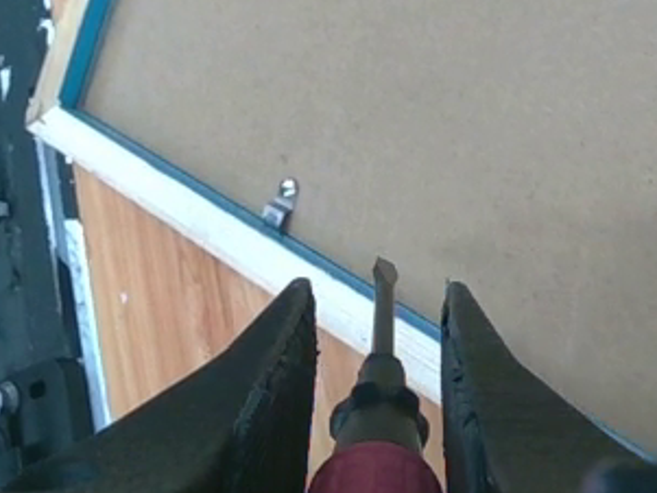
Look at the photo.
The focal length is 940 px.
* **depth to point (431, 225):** 26 cm
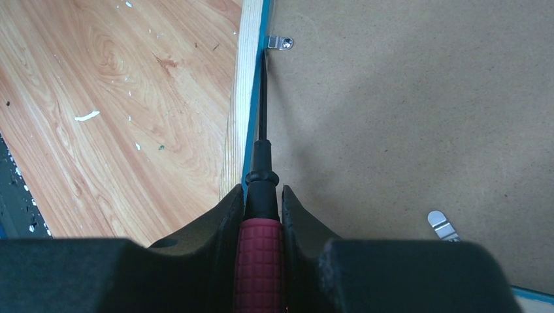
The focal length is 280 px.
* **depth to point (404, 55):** 15 cm
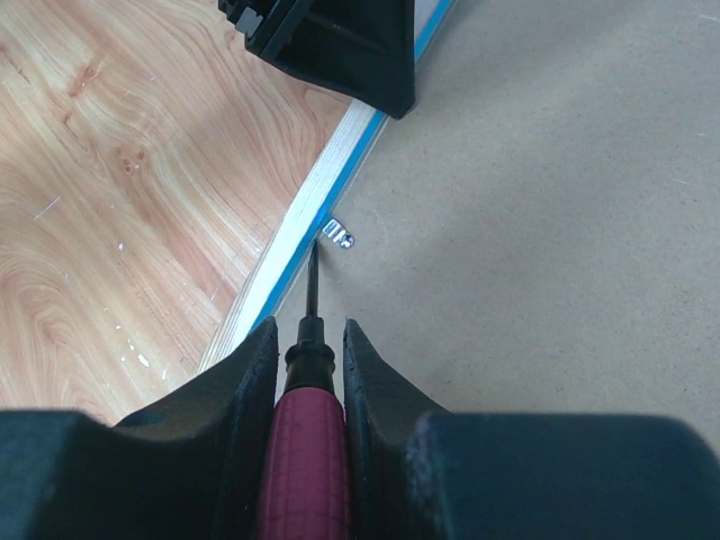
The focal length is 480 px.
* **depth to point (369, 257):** 23 cm
